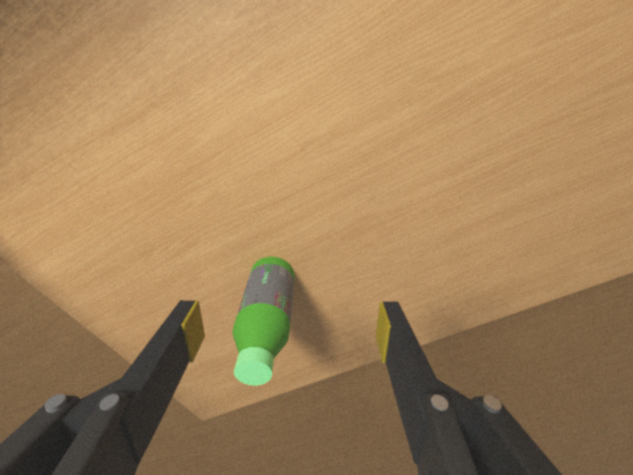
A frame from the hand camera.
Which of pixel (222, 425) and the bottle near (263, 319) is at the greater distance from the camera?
Pixel (222, 425).

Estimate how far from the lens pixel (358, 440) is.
2.12 m.

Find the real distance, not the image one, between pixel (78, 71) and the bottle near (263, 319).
0.26 m.

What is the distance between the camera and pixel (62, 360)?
1.69 m.

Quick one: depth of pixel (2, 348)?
1.64 m.

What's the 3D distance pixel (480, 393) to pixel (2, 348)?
2.79 m.

